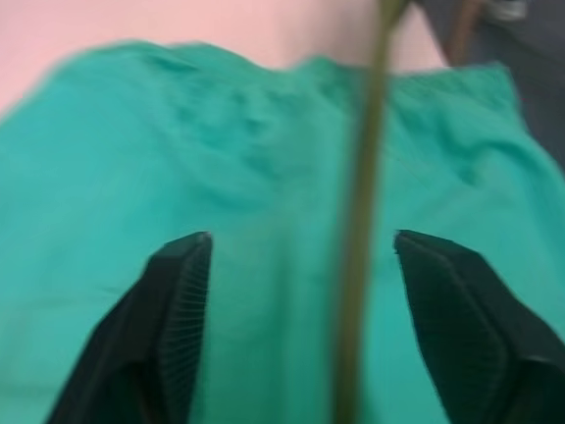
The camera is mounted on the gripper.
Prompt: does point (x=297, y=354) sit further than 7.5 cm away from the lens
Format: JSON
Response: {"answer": true}

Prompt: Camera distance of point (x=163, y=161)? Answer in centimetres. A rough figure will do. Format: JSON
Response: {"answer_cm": 21}

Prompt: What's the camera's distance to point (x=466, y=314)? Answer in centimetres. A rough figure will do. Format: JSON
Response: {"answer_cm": 7}

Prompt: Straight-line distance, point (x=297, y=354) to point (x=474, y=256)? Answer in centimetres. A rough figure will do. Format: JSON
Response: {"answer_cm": 8}

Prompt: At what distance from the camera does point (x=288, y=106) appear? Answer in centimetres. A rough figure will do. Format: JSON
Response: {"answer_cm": 22}

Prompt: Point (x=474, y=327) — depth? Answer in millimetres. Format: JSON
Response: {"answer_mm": 68}

